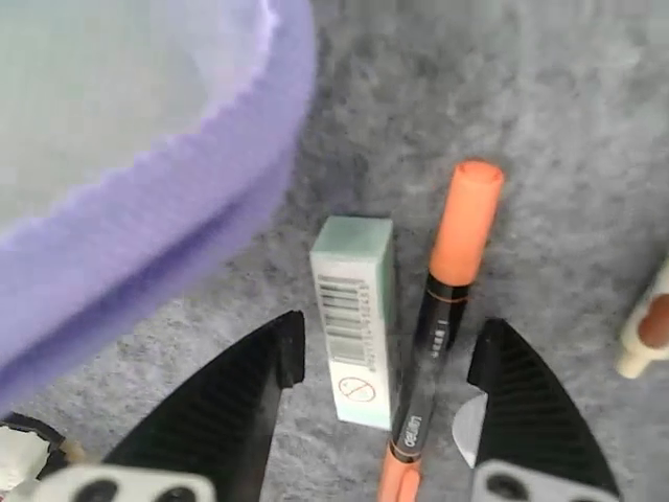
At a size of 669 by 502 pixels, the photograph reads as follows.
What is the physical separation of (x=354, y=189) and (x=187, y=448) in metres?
0.07

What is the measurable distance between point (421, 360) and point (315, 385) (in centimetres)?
5.0

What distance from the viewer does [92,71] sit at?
110mm

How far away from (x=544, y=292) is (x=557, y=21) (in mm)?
63

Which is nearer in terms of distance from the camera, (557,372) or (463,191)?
(463,191)

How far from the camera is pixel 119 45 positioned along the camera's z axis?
4.14 inches

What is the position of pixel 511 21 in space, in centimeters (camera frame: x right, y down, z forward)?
(3.1, -4.3, 8.9)

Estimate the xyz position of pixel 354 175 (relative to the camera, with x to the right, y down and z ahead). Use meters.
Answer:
(0.003, -0.018, 0.113)

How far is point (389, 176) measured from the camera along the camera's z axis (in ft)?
0.36

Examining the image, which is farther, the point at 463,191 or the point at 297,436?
the point at 297,436

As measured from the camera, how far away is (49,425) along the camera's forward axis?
0.22m

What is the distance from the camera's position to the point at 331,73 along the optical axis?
0.331 feet

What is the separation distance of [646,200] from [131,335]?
0.16 meters

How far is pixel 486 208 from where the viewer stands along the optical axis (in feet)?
0.32

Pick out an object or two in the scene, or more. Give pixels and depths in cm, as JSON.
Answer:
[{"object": "orange pen", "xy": [444, 282], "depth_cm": 10.9}, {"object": "pale green eraser", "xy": [355, 313], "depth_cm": 11.2}]

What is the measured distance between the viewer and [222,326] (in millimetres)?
153

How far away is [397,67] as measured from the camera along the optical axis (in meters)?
0.10

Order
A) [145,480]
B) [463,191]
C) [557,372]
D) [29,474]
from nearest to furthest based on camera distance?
[145,480], [463,191], [557,372], [29,474]
